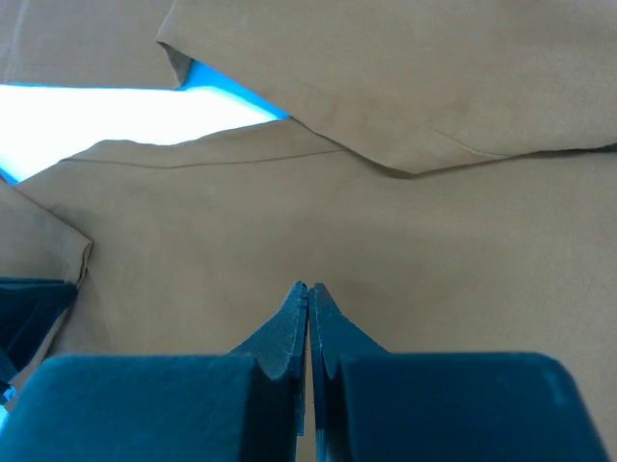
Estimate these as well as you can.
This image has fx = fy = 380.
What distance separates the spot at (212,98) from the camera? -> I'd say 10.5 inches.
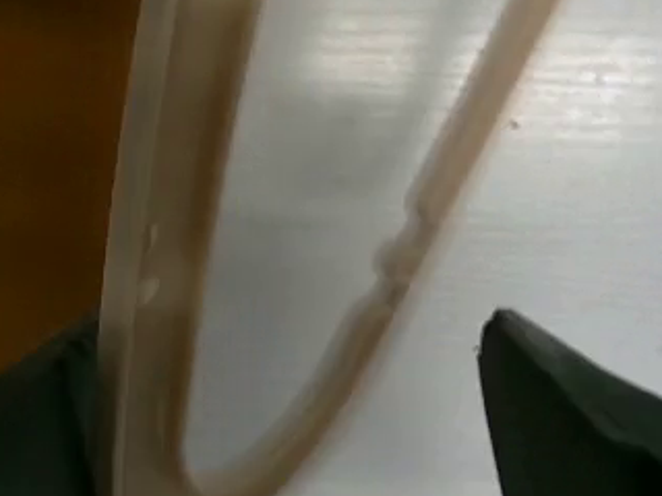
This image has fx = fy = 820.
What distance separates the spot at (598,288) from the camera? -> I'd say 10.1 inches.
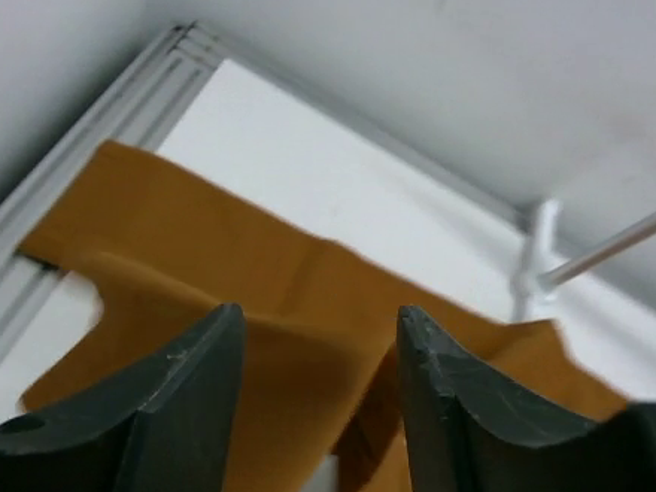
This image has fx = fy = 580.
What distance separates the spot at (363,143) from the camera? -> I'd say 33.5 inches.
